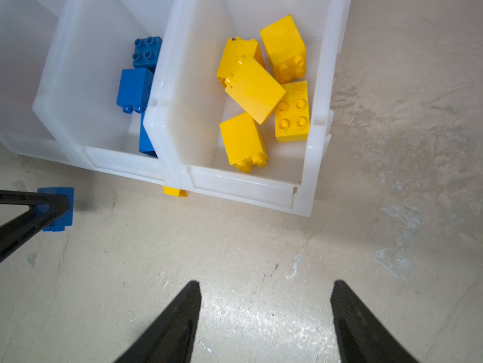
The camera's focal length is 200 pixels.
**Question:** Ignore everything else; how wide is the yellow brick near <256, 91> in centimetres? A rough figure will do.
**Answer:** 4 centimeters

**Question:** The dark blue lego near <135, 78> vs the yellow brick near <256, 91>, which is nearer the lens?
**Answer:** the yellow brick

